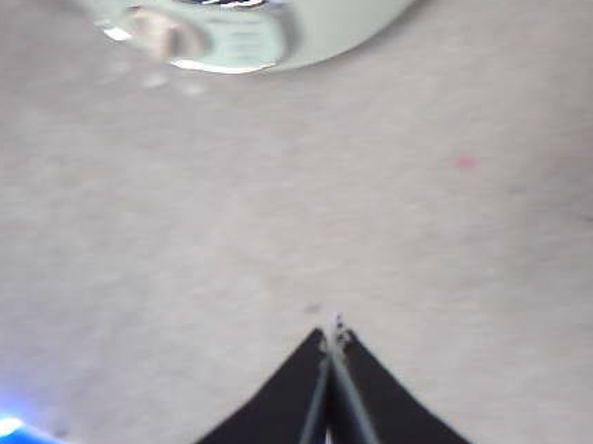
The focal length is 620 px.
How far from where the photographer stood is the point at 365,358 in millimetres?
113

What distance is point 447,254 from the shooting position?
15.15 inches

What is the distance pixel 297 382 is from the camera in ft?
0.336

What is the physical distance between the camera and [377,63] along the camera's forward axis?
401 mm

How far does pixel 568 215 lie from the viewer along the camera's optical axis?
1.259 ft

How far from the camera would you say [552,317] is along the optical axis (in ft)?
1.238

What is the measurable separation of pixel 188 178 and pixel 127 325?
0.319 ft

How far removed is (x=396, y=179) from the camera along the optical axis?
0.392 metres

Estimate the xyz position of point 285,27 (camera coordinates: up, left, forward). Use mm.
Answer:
(95, 5, 306)

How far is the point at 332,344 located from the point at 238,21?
0.699 feet

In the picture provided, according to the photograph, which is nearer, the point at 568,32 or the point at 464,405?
the point at 464,405

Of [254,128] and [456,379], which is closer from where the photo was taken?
[456,379]

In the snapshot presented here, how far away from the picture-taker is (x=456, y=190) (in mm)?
389

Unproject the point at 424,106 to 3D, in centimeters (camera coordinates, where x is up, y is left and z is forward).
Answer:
(7.5, -8.2, 39.7)

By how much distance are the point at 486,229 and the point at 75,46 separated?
11.24 inches

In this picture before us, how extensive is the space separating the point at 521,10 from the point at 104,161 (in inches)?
11.20

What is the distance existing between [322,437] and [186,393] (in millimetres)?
286

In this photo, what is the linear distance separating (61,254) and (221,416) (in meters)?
0.139

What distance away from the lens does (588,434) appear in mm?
368

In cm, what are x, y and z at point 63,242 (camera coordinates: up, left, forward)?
(-1.2, 14.3, 39.6)
